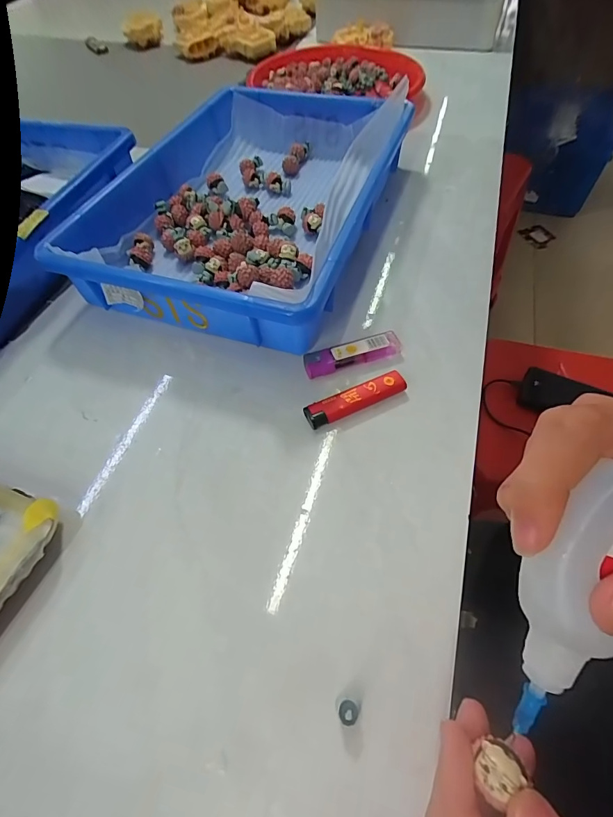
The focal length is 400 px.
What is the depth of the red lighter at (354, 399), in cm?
29.7
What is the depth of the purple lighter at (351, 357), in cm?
32.2
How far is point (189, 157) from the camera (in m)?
0.375
